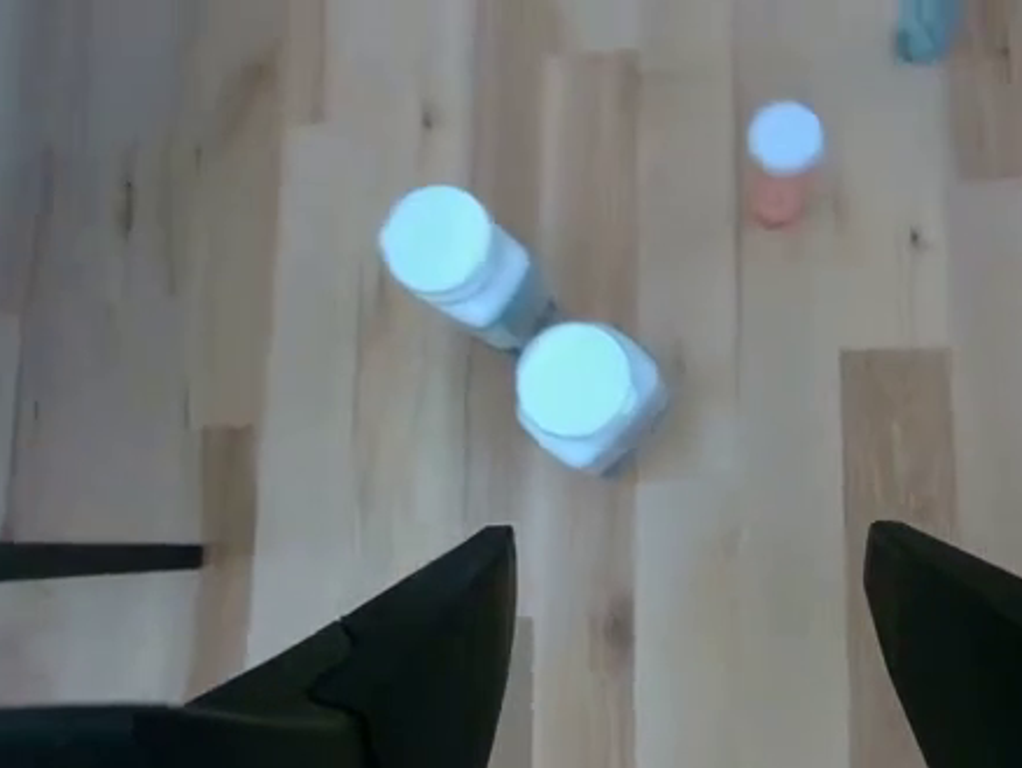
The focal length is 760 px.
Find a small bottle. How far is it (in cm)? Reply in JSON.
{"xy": [787, 138], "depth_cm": 27.7}
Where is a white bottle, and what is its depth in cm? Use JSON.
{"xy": [460, 264], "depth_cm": 26.1}
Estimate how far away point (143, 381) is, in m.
0.362
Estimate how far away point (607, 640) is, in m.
0.321
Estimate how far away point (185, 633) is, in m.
0.343
